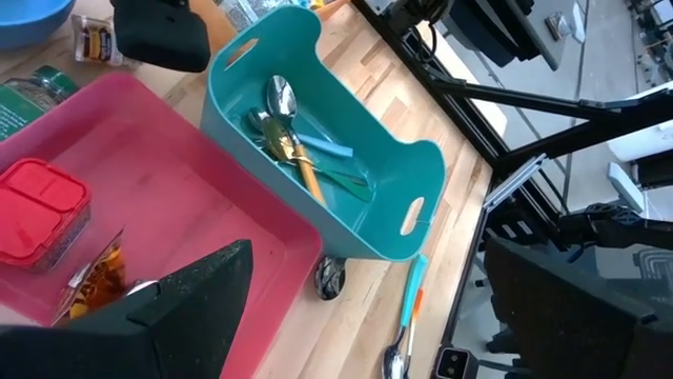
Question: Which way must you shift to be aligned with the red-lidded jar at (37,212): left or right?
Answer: left

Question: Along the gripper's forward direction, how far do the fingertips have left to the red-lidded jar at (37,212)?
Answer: approximately 10.7 centimeters

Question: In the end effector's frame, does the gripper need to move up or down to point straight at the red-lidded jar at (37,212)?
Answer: down

